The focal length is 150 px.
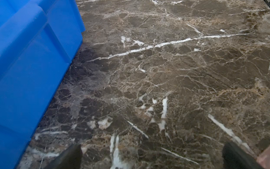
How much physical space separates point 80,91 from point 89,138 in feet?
0.197

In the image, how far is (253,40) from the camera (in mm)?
221

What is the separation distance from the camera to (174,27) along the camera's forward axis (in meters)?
0.255

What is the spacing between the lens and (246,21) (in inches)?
9.64

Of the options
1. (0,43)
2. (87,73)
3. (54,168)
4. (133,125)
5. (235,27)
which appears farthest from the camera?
(235,27)

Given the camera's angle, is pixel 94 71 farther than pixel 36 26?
Yes

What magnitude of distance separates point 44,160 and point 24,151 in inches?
0.97

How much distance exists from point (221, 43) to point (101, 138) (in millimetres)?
222

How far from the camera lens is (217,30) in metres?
0.240

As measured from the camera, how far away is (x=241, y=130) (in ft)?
0.518

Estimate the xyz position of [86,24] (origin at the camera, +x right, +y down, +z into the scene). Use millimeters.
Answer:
(-90, -106, 278)

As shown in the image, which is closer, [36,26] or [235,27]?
[36,26]

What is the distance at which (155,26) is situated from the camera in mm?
261

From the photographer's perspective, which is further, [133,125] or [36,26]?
[133,125]

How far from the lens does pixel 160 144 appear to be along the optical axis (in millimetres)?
163

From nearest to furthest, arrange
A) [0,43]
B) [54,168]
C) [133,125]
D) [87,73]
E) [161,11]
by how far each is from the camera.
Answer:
1. [54,168]
2. [0,43]
3. [133,125]
4. [87,73]
5. [161,11]

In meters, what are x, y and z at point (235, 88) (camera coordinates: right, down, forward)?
(0.136, 0.004, 0.183)

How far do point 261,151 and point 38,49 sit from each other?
251 millimetres

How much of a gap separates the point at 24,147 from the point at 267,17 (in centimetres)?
42.2

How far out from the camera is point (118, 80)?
21.0 cm

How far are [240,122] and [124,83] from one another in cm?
14.9

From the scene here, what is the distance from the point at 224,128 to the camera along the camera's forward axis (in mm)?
161

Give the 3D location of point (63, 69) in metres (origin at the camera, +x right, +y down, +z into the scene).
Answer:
(-0.096, -0.021, 0.212)
